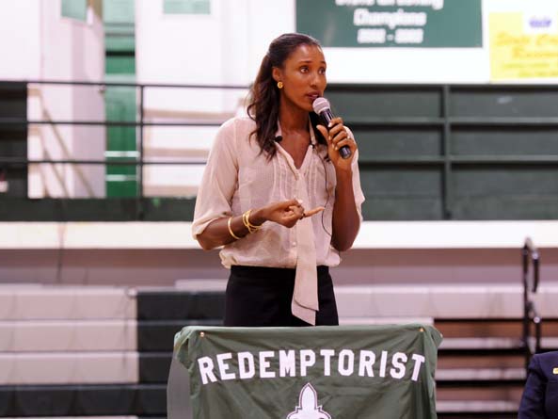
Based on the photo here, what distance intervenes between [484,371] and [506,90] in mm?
2620

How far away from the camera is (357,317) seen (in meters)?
13.2

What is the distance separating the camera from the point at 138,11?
1520 centimetres

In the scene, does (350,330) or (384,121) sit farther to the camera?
(384,121)

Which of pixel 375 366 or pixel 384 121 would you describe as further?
pixel 384 121

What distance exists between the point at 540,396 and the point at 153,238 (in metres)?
7.44

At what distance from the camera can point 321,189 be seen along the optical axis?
5.22m

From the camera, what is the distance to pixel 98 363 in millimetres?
12705

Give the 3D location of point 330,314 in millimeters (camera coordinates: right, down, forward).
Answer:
(146, 294, 5136)

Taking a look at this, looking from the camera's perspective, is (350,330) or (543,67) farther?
(543,67)

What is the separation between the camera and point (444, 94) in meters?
14.4

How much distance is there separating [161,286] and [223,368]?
9496mm

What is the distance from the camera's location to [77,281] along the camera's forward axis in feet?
46.0

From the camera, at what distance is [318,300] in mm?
5031

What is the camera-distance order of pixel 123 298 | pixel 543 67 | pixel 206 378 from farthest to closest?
1. pixel 543 67
2. pixel 123 298
3. pixel 206 378

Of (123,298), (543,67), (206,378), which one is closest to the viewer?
(206,378)

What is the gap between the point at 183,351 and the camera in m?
4.60

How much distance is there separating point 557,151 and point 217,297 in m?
3.32

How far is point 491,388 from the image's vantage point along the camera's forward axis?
13.4 metres

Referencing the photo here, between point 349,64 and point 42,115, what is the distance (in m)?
2.68

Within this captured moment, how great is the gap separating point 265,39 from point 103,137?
1.63m

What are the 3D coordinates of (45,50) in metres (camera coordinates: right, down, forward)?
(-1.87, -1.28, 14.66)

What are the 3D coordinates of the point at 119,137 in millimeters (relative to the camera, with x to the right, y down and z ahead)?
(-1397, -625, 15933)
